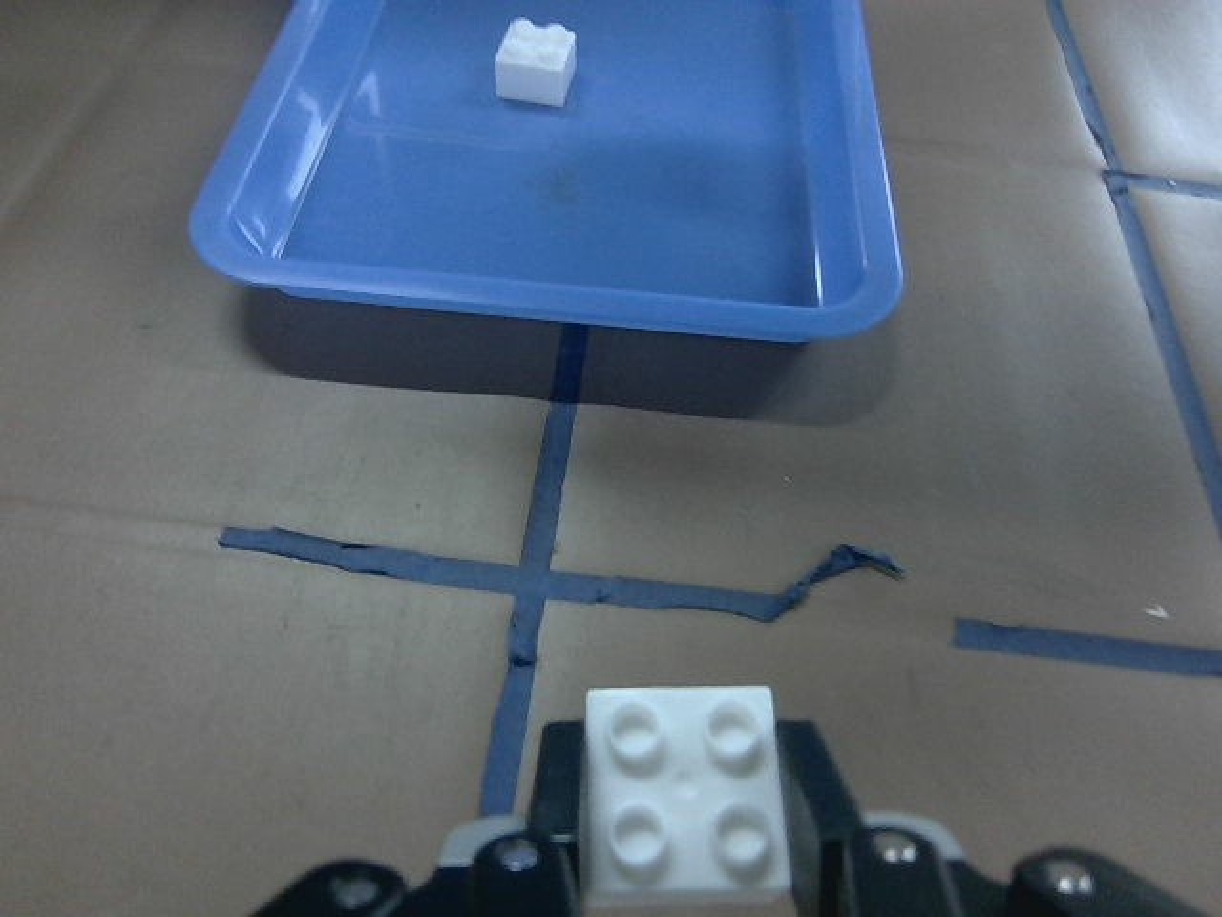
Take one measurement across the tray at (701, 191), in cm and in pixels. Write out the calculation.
True span ≈ 27.0 cm
Edge pixels: (212, 170), (884, 170)
Apparent span = 884 − 212 = 672 px
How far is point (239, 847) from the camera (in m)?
0.23
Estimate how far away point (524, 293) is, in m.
0.31
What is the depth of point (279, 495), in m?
0.30
